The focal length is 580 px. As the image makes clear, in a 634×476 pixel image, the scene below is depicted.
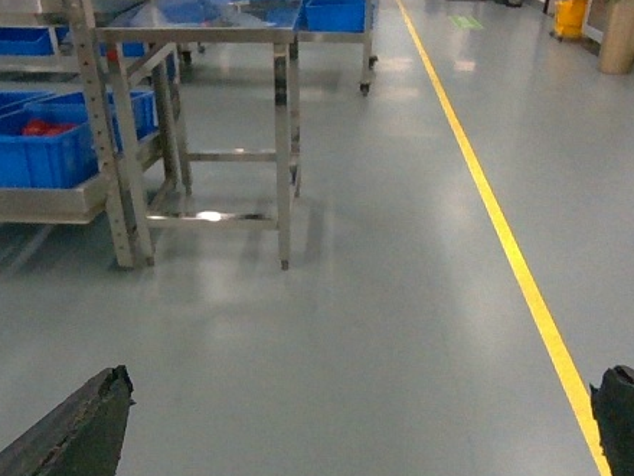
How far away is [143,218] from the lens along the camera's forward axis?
187.2 centimetres

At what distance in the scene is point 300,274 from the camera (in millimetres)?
1937

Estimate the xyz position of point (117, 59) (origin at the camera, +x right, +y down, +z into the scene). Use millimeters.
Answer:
(-558, -497, 1615)

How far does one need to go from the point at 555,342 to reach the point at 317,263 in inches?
31.08

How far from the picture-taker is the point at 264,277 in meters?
1.916

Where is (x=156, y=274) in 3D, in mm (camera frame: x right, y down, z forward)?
(-540, 124, 1929)

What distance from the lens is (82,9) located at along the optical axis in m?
1.513

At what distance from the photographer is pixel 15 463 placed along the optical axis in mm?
71

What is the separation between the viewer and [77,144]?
1.712m

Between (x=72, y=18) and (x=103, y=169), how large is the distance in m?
0.435

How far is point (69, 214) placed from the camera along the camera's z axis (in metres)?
1.673

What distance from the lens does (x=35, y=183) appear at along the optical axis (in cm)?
166.1

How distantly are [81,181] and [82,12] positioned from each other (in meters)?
0.498

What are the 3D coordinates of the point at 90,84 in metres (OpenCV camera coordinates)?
(-0.629, -0.425, 1.597)

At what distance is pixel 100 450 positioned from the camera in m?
0.084

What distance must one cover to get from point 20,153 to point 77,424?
5.770 feet
